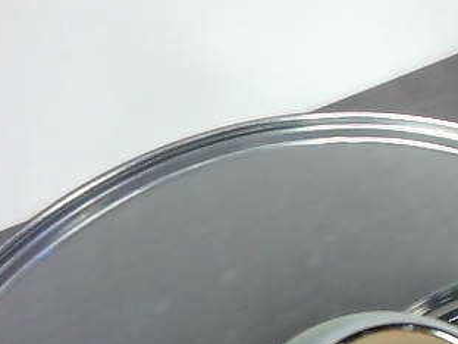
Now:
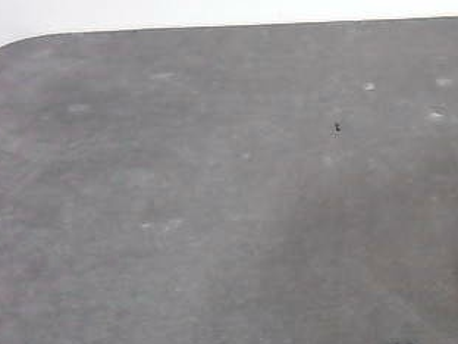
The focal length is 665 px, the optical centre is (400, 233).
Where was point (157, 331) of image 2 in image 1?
out of view
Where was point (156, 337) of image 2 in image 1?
out of view
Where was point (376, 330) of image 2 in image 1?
out of view
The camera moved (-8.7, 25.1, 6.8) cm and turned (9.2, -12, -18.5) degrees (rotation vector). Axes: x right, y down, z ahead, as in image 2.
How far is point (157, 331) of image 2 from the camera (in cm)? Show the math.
In image 1: out of view, so can't triangulate
Estimated depth ≈ 32.3 cm
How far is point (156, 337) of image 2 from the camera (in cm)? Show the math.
In image 1: out of view, so can't triangulate
Estimated depth ≈ 32.0 cm
